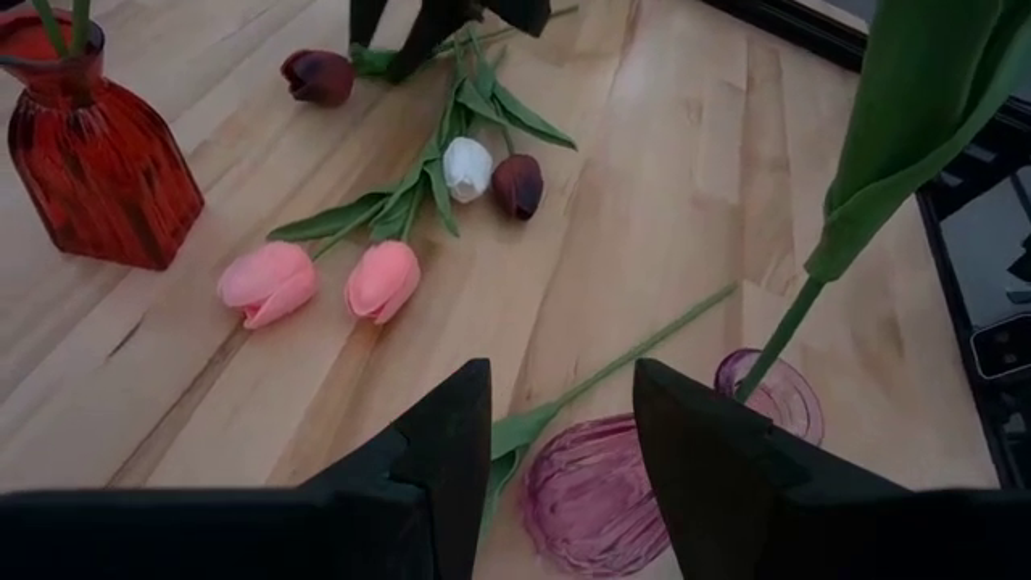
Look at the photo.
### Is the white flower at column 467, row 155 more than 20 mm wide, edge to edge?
Yep

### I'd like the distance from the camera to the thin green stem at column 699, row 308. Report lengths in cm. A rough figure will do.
~36 cm

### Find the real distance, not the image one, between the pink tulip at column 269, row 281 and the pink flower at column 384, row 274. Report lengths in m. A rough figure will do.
~0.06 m

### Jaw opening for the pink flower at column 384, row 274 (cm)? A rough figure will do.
~3 cm

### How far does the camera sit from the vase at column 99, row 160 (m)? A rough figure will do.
~0.22 m

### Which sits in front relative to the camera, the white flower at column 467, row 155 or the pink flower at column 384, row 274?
The pink flower

